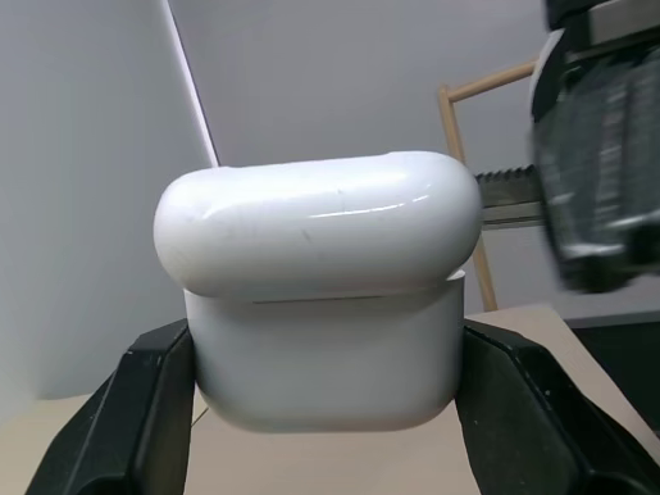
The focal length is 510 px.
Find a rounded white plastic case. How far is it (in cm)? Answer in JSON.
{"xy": [319, 276], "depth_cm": 7.2}
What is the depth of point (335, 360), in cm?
8.4
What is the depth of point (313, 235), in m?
0.070
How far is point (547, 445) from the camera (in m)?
0.063
